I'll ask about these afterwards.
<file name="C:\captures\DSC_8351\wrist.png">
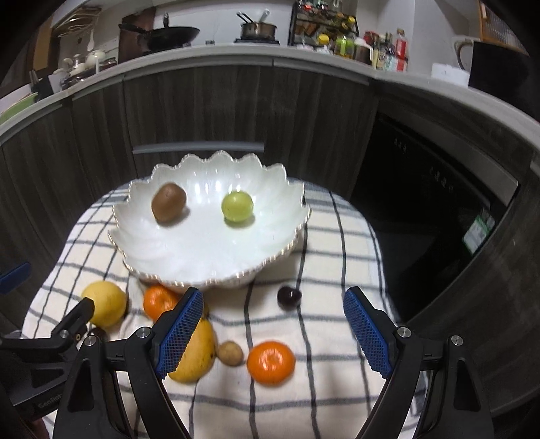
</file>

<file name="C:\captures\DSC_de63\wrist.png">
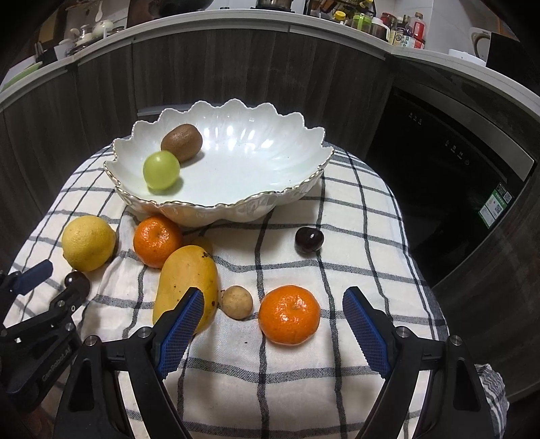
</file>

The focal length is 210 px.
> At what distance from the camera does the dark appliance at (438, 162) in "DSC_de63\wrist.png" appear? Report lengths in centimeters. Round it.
37 centimeters
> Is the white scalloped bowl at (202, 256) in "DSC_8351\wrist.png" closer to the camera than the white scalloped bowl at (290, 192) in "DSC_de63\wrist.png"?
nope
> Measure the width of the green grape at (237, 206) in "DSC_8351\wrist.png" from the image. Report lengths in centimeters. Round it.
5 centimeters
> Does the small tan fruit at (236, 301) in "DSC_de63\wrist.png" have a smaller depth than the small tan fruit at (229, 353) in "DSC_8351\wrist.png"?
yep
